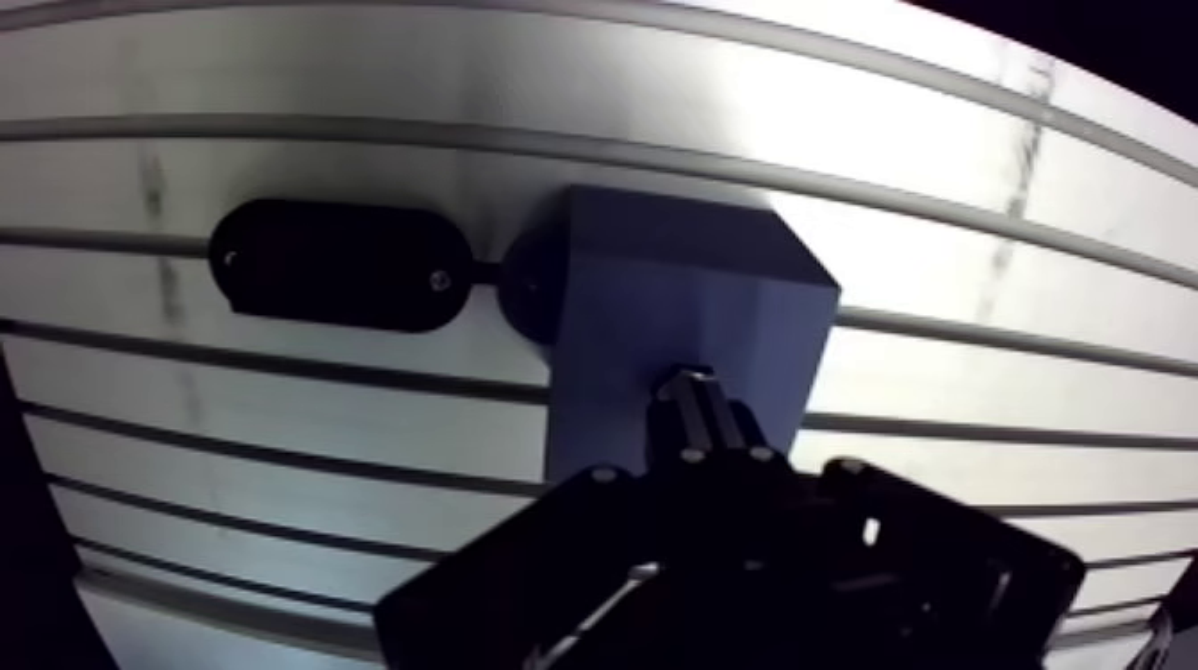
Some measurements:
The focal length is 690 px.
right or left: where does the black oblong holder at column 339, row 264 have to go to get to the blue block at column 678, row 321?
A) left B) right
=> B
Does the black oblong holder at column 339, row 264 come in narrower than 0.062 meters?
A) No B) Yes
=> B
